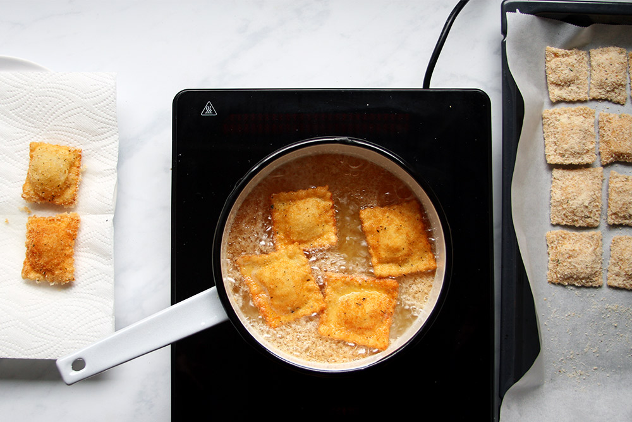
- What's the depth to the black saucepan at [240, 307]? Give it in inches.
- 23.0 inches
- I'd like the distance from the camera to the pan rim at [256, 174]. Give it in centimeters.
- 55.8 centimeters
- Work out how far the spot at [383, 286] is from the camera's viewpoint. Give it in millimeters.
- 589 millimeters
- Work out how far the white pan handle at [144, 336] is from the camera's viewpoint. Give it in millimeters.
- 547 millimeters
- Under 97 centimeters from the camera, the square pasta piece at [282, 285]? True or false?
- true
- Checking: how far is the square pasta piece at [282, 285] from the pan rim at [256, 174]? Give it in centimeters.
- 9.6 centimeters
